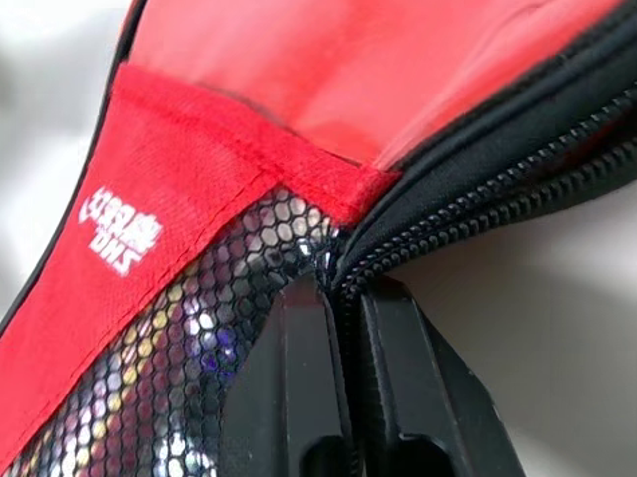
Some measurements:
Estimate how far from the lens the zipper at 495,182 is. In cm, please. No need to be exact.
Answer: 7
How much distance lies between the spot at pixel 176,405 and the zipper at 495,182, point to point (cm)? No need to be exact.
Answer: 7
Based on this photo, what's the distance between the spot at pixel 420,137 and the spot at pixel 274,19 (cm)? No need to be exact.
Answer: 6
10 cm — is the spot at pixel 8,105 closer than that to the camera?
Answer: no
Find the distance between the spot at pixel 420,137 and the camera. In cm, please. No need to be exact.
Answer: 8
